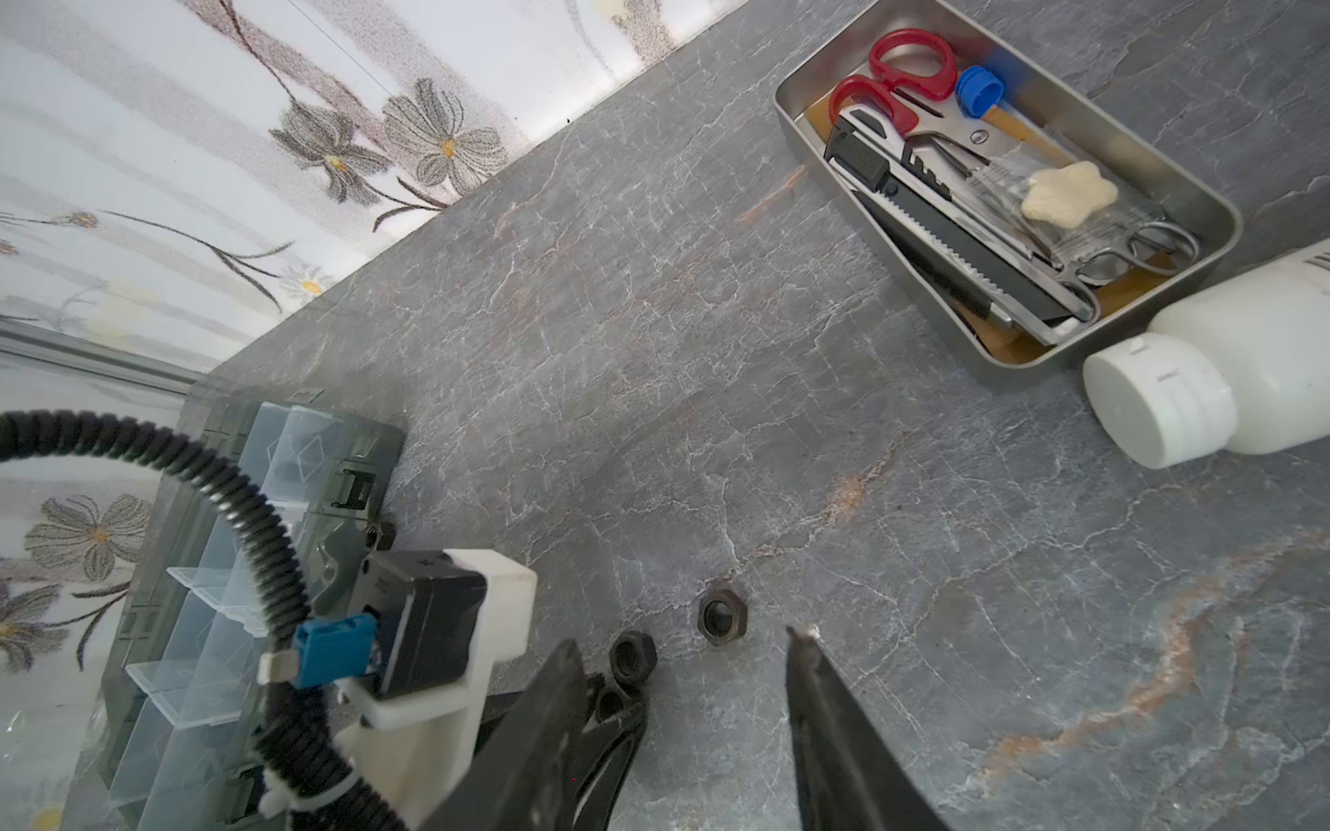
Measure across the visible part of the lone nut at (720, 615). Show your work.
True span ≈ 2.5 cm
Endpoints: (699, 631), (742, 599)
Span in pixels = sqrt((742 - 699)^2 + (631 - 599)^2) = 54 px
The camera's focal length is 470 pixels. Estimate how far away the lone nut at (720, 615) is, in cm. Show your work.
Distance = focal length * true span / span in pixels = 470 * 2.5 / 54 = 21.8 cm
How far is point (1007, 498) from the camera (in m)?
0.189
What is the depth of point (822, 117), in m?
0.278
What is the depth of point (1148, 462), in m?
0.156
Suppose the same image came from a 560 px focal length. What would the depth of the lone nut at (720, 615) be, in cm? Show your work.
Distance = focal length * true span / span in pixels = 560 * 2.5 / 54 = 25.9 cm
